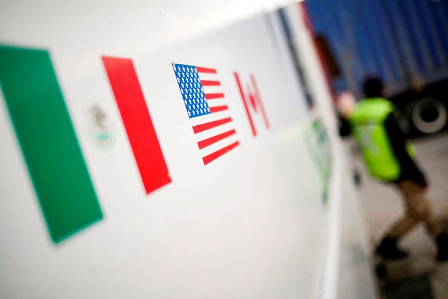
[request] How distant is the neon yellow safety vest seen at 376,138 from the black shoe seen at 390,249? Roughly is fine.
[reply] Around 1.0 m
[request] When you look at this photo, can you tell me which of the two, pixel 92,13 or the black shoe seen at 390,249, is positioned farther away from the camera that took it?
[reply] The black shoe seen at 390,249
[request] Find which of the neon yellow safety vest and pixel 188,252 lies farther from the camera.
[reply] The neon yellow safety vest
[request] Pixel 75,135 is how far from the camera? Roughly is fine.
[reply] Around 1.5 m
[request] What's the depth to pixel 119,179? Roughly is fine.
[reply] Around 1.5 m
[request] need distance pixel 119,179 to pixel 92,13
Roughly is fine.
[reply] Around 0.5 m
[request] Say how far pixel 75,135 is from pixel 188,252. Roughly is fine.
[reply] Around 0.5 m
